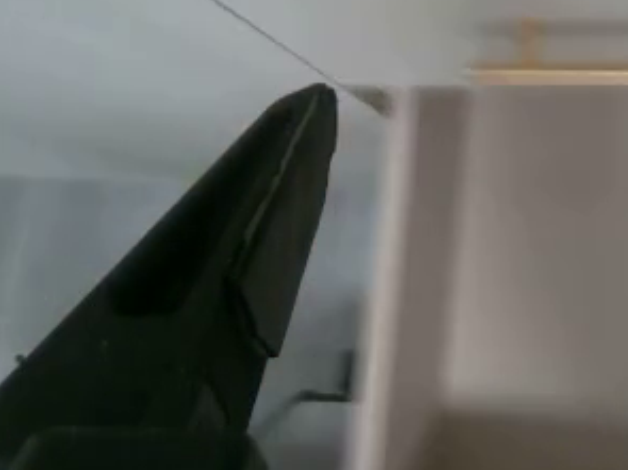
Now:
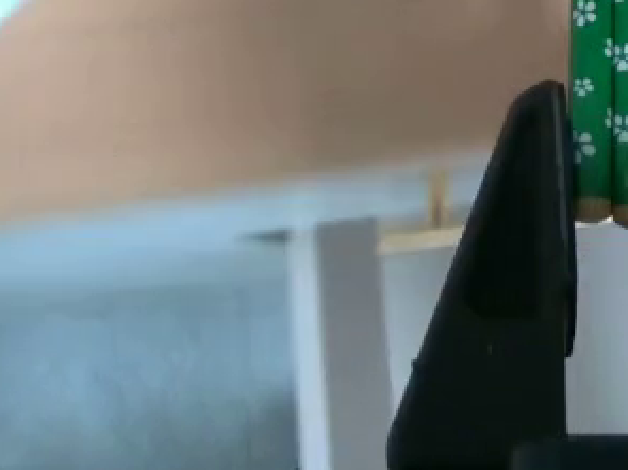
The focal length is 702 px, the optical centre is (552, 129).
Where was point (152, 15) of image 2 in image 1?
out of view
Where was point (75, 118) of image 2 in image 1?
out of view
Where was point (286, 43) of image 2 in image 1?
out of view
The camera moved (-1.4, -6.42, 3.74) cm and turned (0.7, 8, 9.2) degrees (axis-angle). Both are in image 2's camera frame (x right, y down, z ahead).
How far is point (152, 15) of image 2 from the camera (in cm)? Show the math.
Same point in image 1: out of view, so can't triangulate
Depth by eye ~ 20.9 cm
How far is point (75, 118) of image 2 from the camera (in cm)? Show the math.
Same point in image 1: out of view, so can't triangulate
Depth by eye ~ 20.2 cm
